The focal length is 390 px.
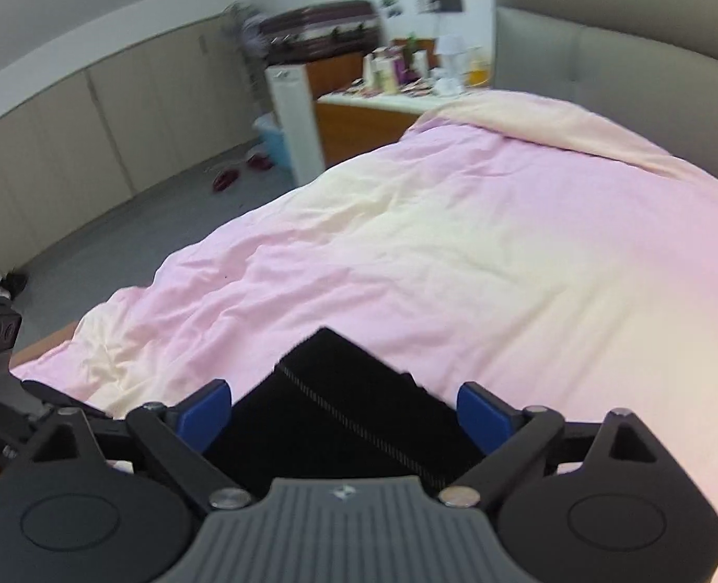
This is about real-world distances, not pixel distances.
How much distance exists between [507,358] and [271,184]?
241.7 centimetres

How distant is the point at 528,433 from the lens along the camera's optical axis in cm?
7.7

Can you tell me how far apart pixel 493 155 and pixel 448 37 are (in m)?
0.992

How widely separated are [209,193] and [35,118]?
153.4 centimetres

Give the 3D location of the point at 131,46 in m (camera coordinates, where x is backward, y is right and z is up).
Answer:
(-2.085, -1.620, 1.771)

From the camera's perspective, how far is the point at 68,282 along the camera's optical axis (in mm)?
2087

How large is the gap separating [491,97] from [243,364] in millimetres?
708

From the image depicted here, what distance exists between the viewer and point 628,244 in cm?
41.8

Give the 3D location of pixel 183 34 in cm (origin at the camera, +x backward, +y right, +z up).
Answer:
(-224.7, -127.6, 190.4)

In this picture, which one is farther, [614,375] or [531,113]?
[531,113]

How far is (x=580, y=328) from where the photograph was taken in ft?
1.148

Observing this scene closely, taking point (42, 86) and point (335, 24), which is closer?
point (335, 24)

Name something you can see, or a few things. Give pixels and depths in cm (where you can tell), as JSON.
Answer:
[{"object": "grey padded headboard", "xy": [638, 56], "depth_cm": 64.9}, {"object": "pants", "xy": [351, 391]}, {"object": "cluttered wooden nightstand", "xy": [393, 98], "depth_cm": 131.4}]

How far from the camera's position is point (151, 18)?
2.060m

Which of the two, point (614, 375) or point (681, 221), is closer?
point (614, 375)

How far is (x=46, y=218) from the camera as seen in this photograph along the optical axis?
231.2cm

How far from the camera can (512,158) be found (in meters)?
0.636

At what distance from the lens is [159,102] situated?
2.420 metres
